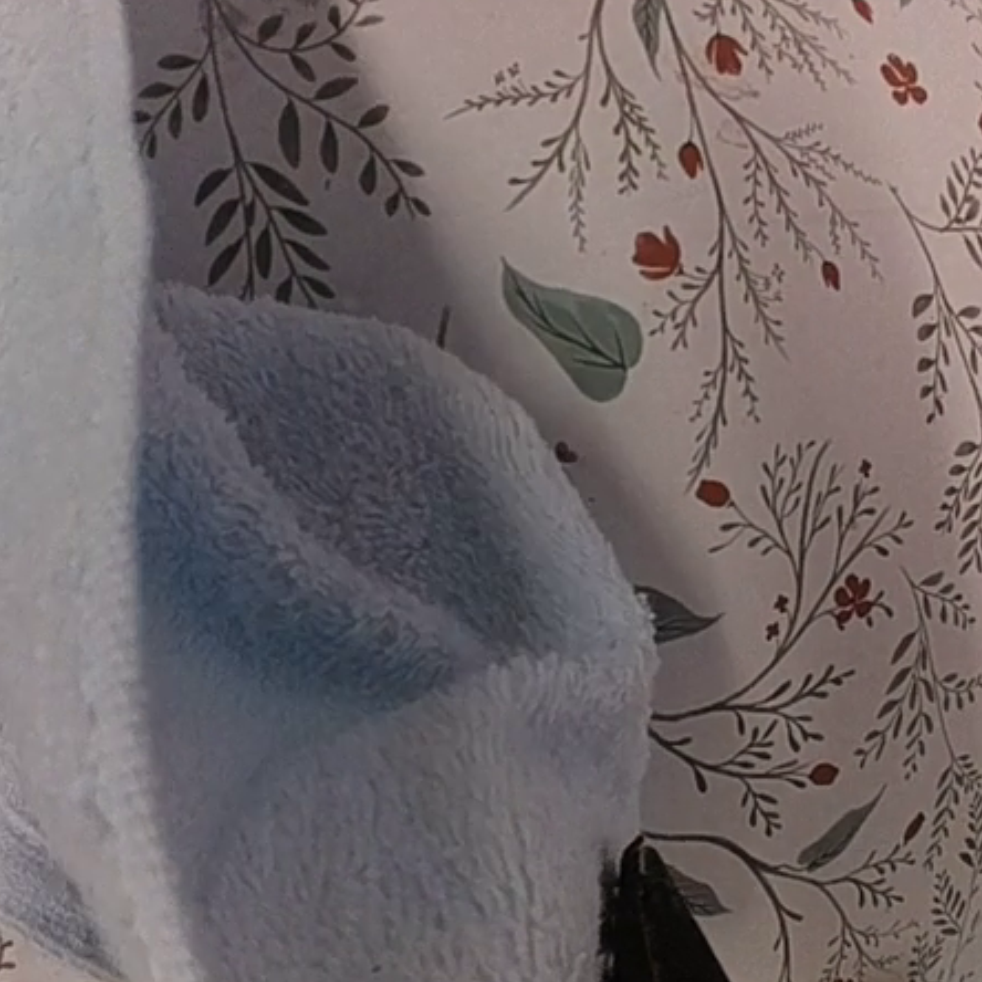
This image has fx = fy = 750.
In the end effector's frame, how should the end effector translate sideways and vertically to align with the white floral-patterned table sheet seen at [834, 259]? Go 2.5 inches right and 2.6 inches up.
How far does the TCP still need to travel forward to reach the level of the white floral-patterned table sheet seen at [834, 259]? 4.4 inches more.
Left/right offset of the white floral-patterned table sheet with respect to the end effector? It comes to 2.5 inches right.
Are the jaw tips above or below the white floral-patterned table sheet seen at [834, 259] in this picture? The jaw tips appear below the white floral-patterned table sheet seen at [834, 259] in the picture.
